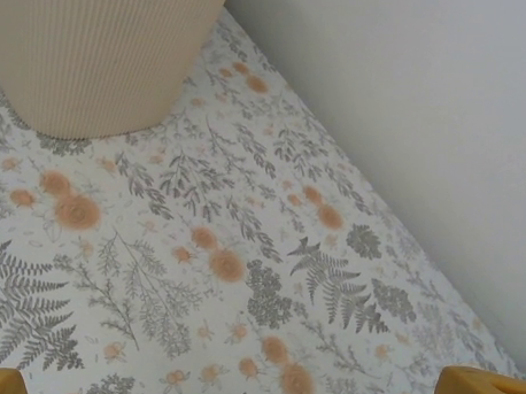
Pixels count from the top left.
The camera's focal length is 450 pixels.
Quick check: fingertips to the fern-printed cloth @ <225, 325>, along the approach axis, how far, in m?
approx. 0.31 m
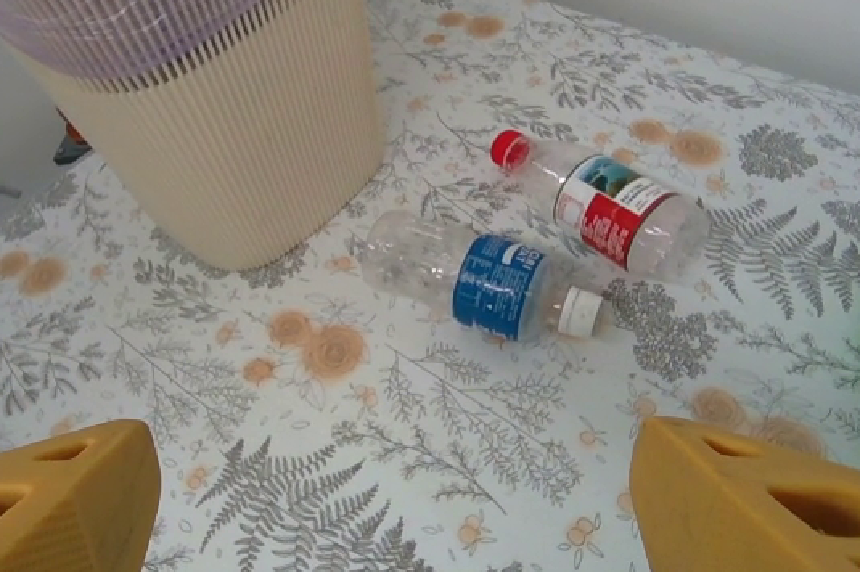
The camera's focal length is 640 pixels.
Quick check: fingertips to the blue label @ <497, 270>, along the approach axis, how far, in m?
approx. 0.28 m
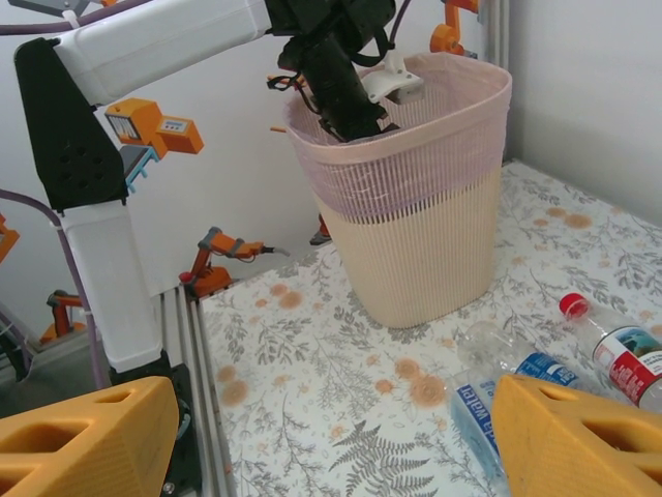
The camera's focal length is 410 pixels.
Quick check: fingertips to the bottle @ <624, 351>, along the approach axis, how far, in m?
approx. 0.26 m
